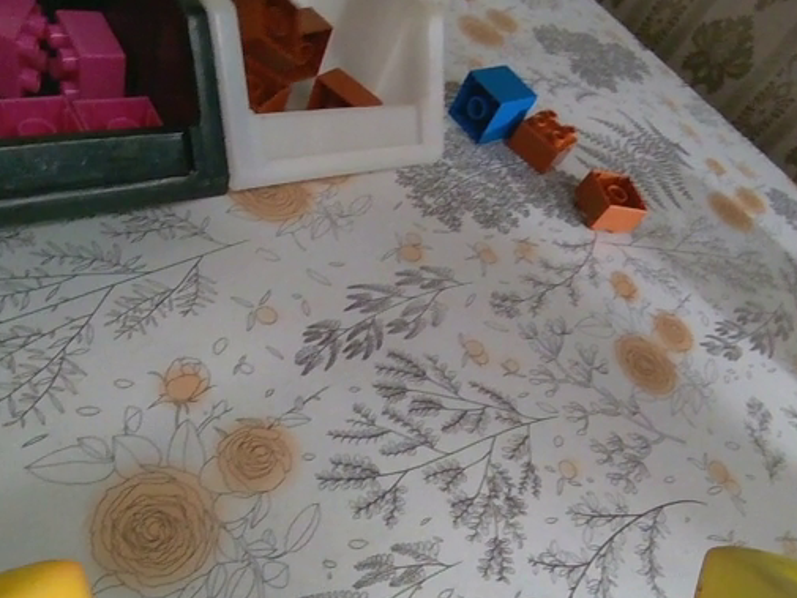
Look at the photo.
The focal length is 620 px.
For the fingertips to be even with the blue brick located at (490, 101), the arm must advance 34 centimeters.
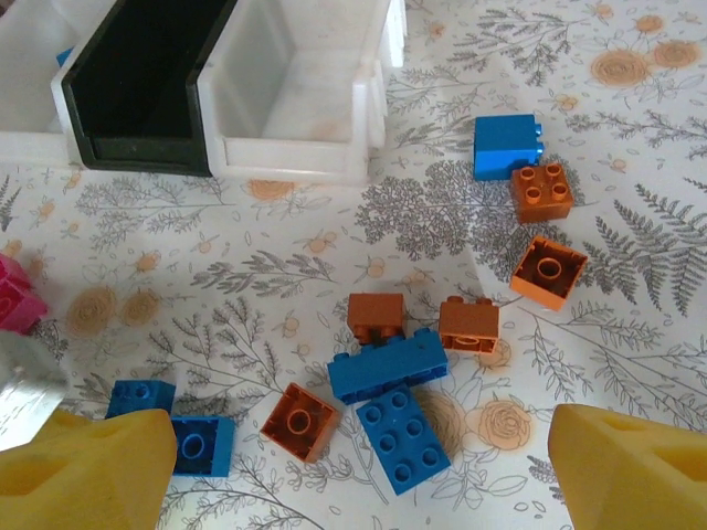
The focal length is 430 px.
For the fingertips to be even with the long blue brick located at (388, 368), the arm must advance 12 centimeters.
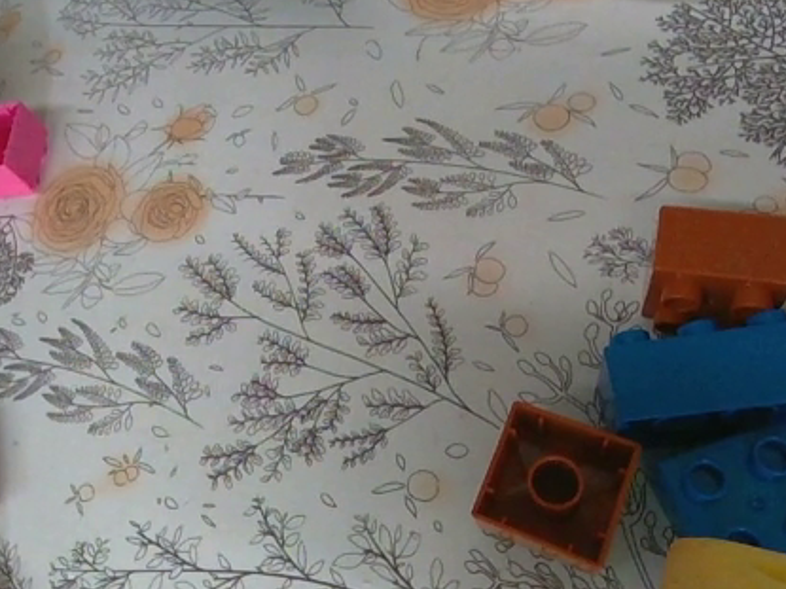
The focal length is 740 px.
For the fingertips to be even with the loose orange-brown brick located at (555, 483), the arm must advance 8 centimeters.
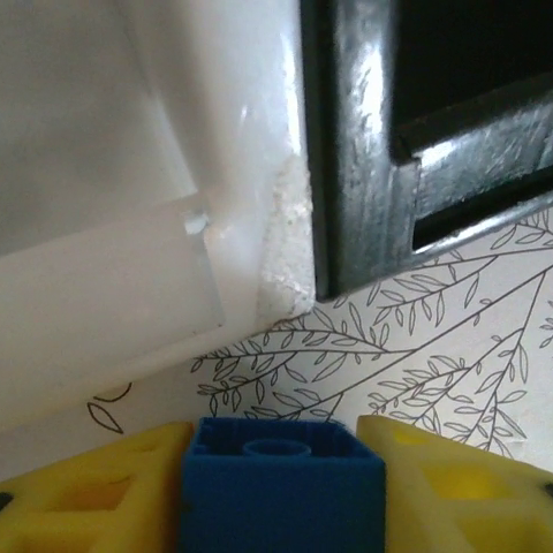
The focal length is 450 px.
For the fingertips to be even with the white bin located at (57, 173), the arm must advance 3 centimeters.
